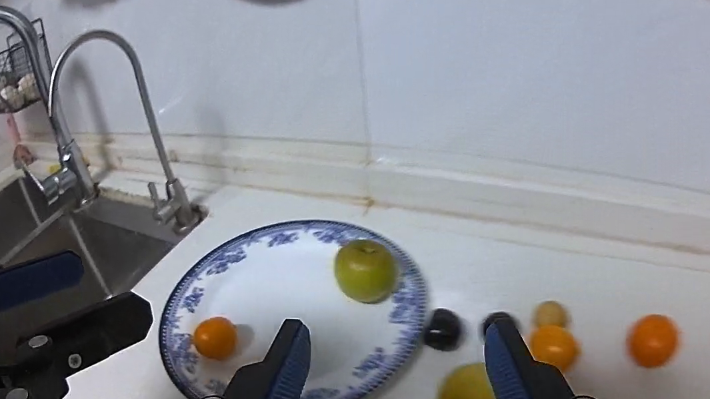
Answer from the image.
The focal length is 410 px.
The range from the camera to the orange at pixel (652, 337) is 9.4 in.
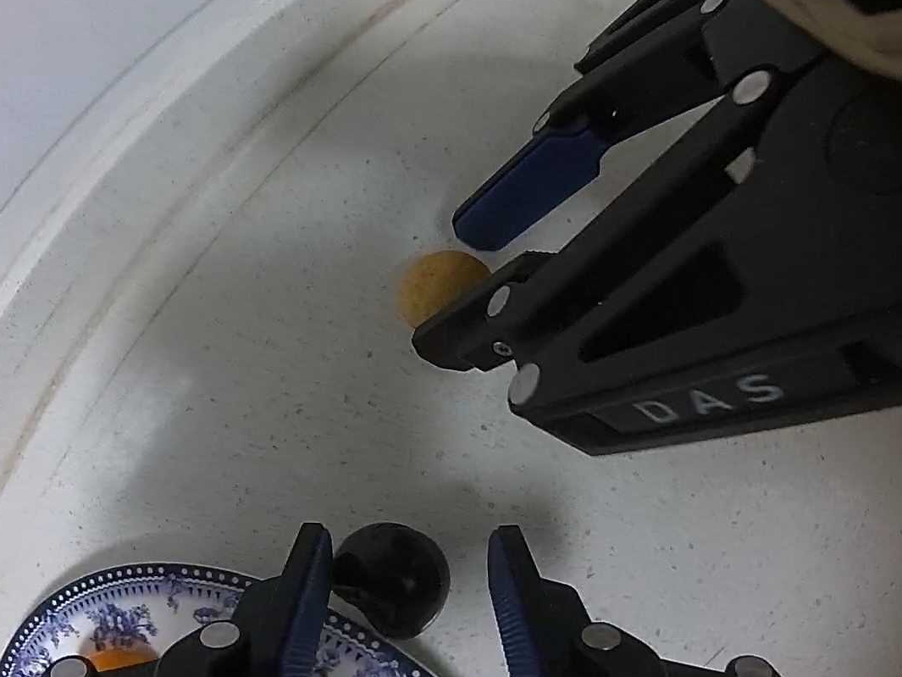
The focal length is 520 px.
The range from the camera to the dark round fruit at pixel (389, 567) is 4.8 in.
